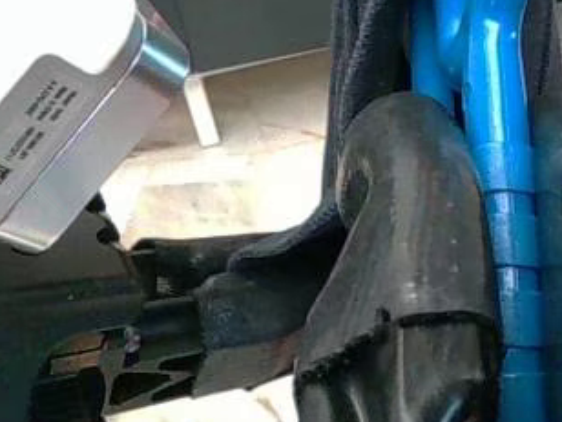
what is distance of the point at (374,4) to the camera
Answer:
The camera is 10 cm from the point at (374,4).
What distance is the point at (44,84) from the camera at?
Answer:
It's roughly 10 cm from the lens.
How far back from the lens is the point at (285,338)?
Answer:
It's about 17 cm away.
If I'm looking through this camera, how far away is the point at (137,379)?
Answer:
Maybe 16 cm.
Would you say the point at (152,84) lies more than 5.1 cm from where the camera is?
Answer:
yes
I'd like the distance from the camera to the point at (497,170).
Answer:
I'd estimate 8 cm.
